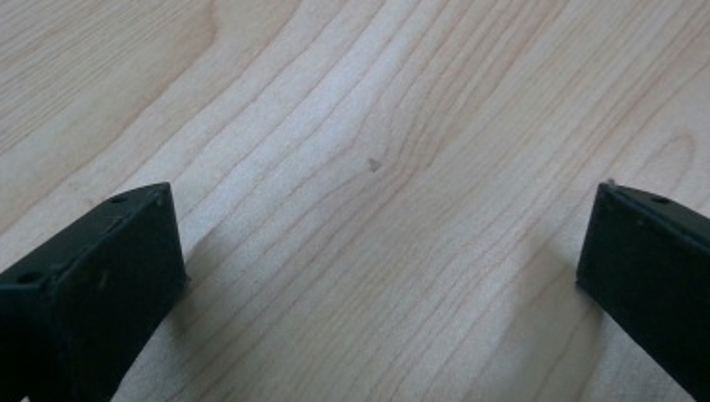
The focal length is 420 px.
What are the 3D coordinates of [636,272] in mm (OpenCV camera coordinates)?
(50, 13, 73)

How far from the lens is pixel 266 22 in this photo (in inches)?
4.97

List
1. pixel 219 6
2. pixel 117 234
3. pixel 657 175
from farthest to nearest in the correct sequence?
1. pixel 219 6
2. pixel 657 175
3. pixel 117 234

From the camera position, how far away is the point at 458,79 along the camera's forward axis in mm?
119

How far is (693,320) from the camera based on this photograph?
64mm

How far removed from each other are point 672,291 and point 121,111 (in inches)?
5.11

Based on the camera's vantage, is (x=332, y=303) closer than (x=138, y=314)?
No

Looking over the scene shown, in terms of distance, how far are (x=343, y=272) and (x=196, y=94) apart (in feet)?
0.213

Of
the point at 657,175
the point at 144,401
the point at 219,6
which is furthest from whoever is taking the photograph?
the point at 219,6

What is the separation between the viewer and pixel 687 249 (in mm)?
64

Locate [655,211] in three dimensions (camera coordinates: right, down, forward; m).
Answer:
(0.051, 0.002, 0.070)

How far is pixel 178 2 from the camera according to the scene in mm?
129

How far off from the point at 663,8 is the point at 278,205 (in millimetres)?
134

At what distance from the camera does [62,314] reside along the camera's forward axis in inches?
2.11

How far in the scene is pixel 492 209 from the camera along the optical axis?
10.3cm

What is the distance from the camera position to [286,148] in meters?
0.109

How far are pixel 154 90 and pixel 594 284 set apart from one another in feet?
0.393

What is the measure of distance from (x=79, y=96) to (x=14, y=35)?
0.109ft

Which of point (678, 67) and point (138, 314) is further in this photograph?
point (678, 67)

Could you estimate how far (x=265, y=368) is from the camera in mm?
88

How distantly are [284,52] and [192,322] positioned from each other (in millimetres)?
78

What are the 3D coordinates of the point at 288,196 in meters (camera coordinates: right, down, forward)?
(-0.017, -0.001, 0.104)

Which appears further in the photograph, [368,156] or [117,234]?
[368,156]
